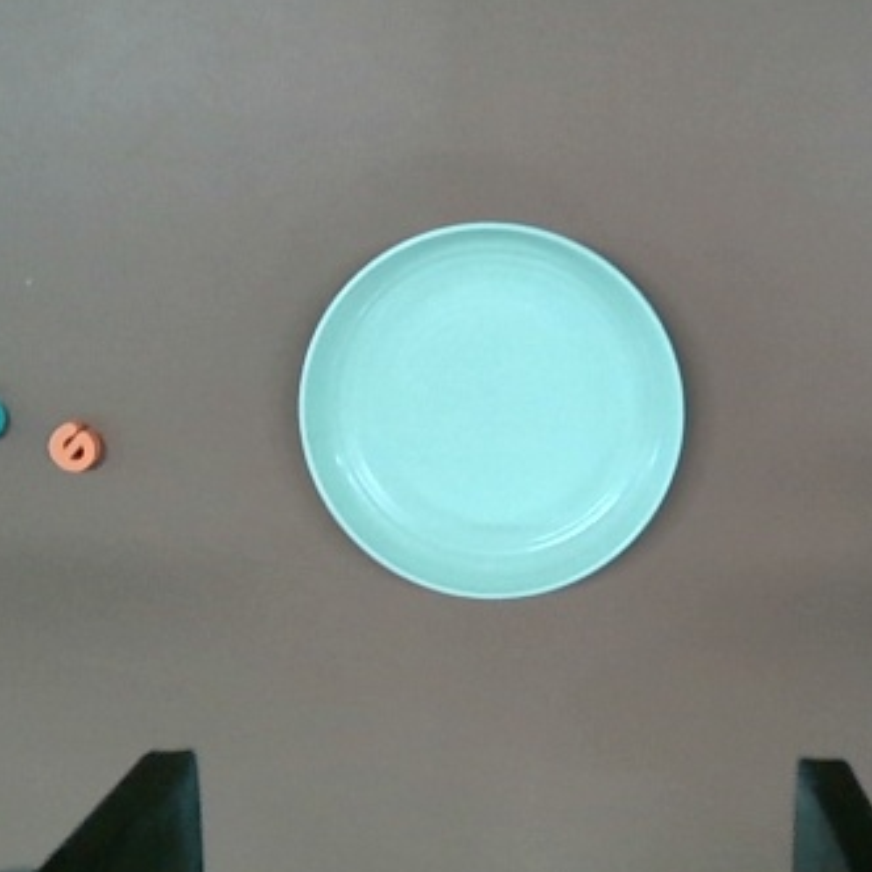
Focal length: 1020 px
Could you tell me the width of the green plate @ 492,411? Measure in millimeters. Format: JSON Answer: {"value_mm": 200}
